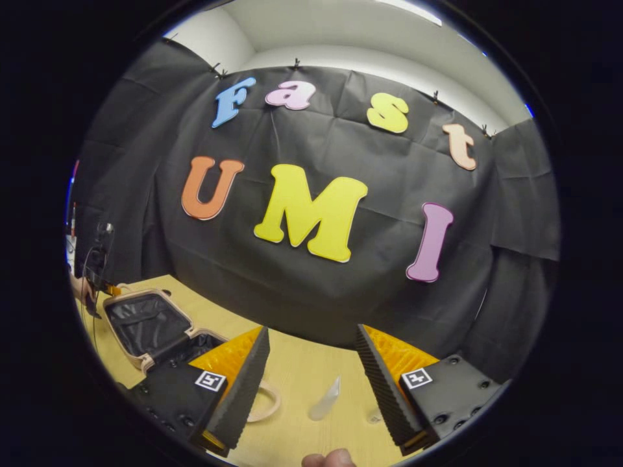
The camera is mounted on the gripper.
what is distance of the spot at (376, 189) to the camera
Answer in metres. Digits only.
0.715
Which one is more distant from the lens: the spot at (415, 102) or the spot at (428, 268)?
spot at (415, 102)
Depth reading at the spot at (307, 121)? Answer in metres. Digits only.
0.793
